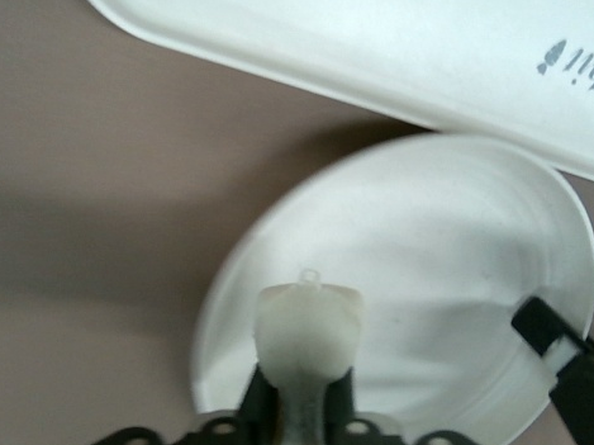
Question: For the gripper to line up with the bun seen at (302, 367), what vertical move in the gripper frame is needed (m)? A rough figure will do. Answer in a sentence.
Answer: That's 0.03 m up, gripper frame.

